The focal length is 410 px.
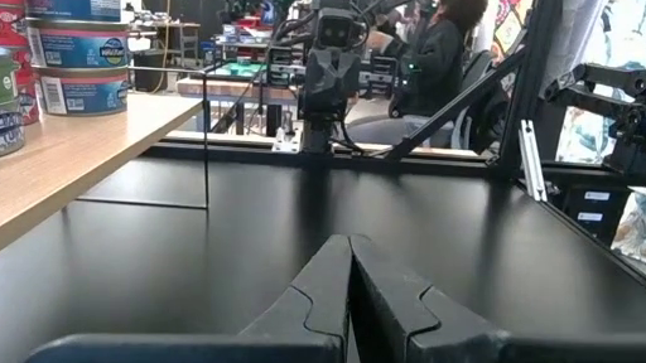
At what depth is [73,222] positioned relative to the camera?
1.599ft

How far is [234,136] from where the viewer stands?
84.1 centimetres

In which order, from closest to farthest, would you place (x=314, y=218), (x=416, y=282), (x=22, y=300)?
(x=416, y=282), (x=22, y=300), (x=314, y=218)

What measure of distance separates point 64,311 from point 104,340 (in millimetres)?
379

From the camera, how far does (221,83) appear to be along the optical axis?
69.89 inches

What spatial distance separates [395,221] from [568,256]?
8.19 inches

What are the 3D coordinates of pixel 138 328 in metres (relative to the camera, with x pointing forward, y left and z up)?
(0.327, 0.151, -0.120)

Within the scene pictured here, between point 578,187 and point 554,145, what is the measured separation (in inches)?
108.93

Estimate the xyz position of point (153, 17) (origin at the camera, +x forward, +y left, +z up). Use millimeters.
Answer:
(4716, 1984, 1924)

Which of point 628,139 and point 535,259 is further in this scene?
point 628,139

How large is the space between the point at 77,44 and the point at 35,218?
21.2cm

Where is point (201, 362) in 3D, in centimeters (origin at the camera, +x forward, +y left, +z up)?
(3.3, 1.0, -1.5)

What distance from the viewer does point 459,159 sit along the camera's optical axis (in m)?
0.802

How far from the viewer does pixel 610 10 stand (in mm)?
2745

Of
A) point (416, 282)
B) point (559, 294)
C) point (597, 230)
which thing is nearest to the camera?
point (416, 282)

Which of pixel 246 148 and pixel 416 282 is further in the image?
pixel 246 148

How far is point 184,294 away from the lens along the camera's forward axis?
373mm

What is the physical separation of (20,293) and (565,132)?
354.9cm

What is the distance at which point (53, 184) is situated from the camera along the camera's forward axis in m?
0.221

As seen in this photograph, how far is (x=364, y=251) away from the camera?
9.2cm

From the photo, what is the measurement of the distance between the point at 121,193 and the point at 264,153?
0.260 m

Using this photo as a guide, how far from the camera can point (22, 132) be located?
26.9cm
